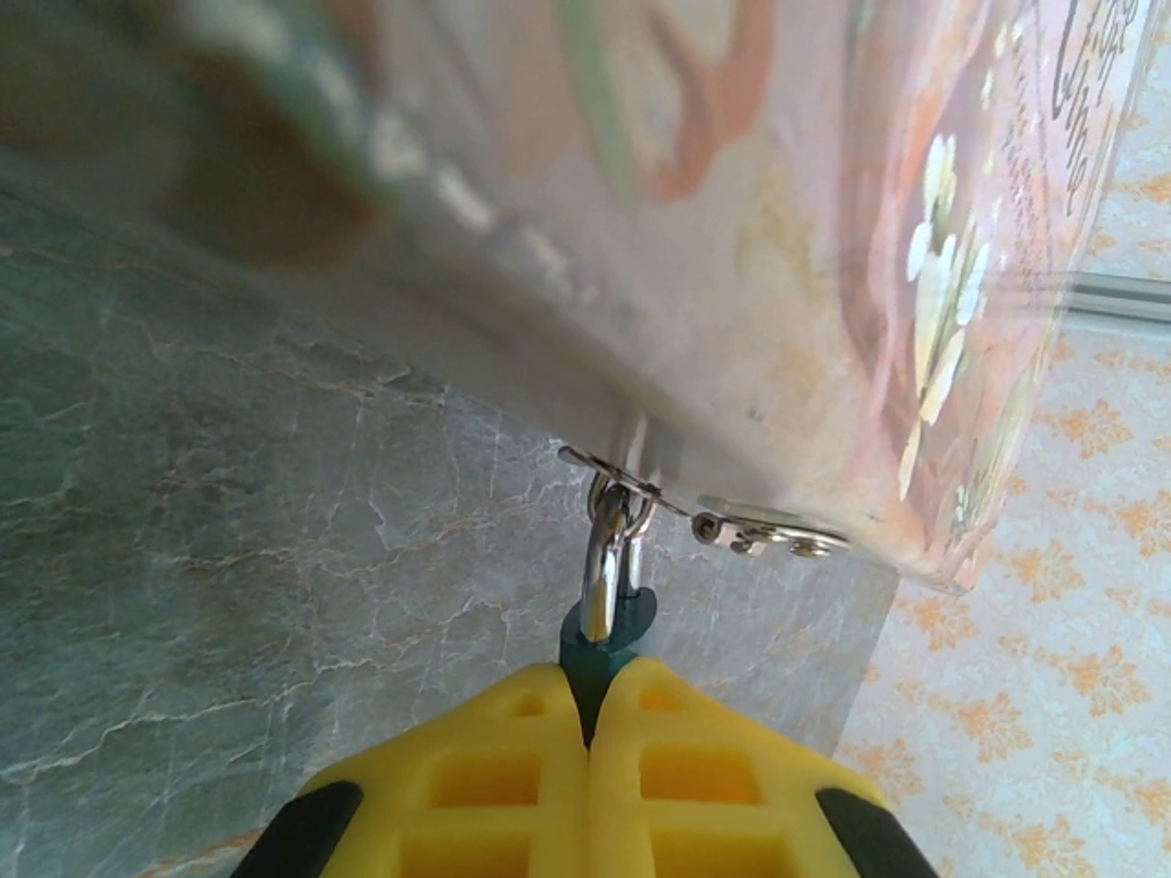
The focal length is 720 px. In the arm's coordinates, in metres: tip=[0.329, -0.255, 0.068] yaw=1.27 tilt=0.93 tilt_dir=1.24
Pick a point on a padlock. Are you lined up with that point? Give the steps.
Padlock: pixel (601, 644)
Where the gripper would land, going straight down: (322, 553)
Error right in the image ≈ 0.002 m
Error up in the image ≈ 0.010 m, after correcting for the viewing angle (in raw pixels, the point is below the landing spot)
Image right, in the arm's axes = (cos(yaw), sin(yaw)) = (cos(1.27), sin(1.27)) = (0.296, 0.955)
Image up, in the arm's axes = (-sin(yaw), cos(yaw)) = (-0.955, 0.296)
Move = error right × image right + error up × image up = 0.002 × (0.296, 0.955) + 0.010 × (-0.955, 0.296) = (-0.009, 0.005) m
Target = tip + move = (0.329, -0.255) + (-0.009, 0.005) = (0.320, -0.250) m
Distance to move = √((-0.009)² + 0.005²) = 0.010 m
Lined up (within 0.02 m)? 0.010 < 0.02, so yes
